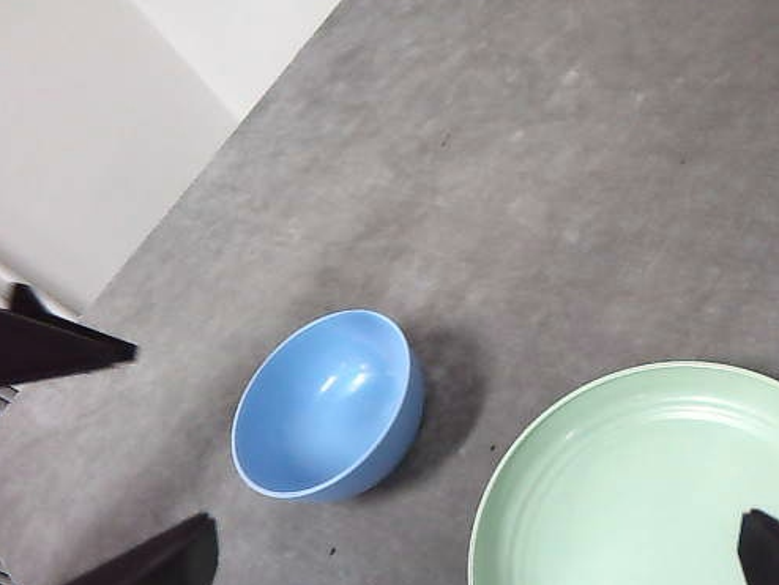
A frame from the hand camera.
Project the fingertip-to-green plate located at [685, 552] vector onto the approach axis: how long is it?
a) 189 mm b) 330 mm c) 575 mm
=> a
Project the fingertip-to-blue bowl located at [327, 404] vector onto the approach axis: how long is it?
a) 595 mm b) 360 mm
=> b
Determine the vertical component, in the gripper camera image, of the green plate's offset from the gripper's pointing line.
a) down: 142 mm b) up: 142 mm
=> a
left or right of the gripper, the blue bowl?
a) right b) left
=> b
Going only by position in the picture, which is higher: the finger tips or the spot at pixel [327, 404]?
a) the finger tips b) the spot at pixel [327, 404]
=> b
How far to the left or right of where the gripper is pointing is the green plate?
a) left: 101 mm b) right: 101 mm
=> b
